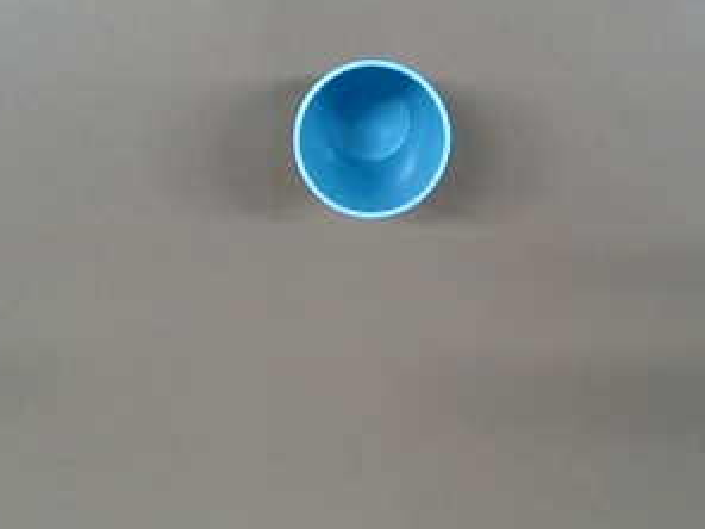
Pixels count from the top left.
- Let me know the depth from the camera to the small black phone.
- Small black phone not found.
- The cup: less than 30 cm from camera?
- No.
